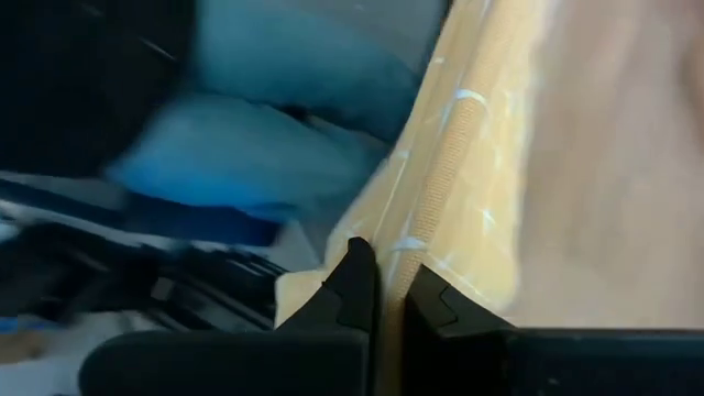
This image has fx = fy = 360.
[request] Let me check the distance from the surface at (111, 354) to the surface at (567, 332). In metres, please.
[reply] I'd say 0.05 meters.
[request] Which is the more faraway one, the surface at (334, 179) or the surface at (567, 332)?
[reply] Looks like the surface at (334, 179).
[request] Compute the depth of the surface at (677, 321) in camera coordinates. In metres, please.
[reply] It's about 0.25 meters away.
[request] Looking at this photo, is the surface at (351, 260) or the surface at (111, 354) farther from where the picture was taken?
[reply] The surface at (351, 260) is more distant.
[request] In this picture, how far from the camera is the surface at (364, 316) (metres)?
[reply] Roughly 0.06 meters from the viewpoint.
